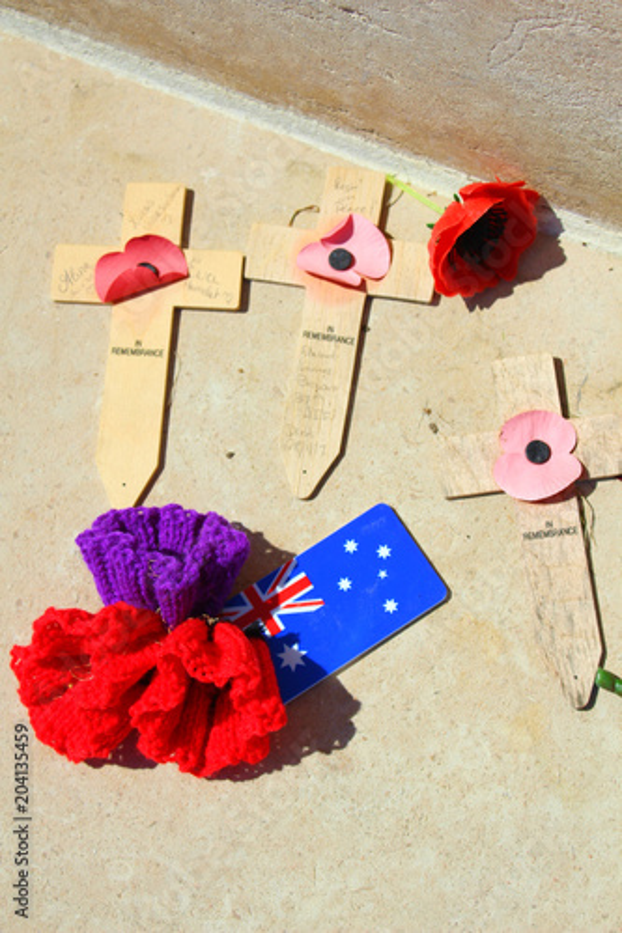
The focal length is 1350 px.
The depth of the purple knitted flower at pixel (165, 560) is 0.54 meters.
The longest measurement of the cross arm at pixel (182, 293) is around 0.08 meters.
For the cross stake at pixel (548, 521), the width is 0.07 meters.
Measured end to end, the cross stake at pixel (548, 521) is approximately 0.15 meters.
